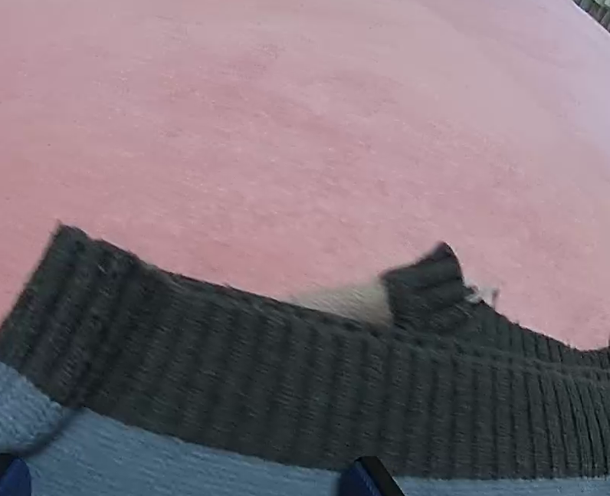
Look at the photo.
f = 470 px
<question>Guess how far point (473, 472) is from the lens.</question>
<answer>About 121 mm.</answer>
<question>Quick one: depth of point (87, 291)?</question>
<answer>About 106 mm.</answer>
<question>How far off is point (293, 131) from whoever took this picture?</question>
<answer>About 219 mm.</answer>
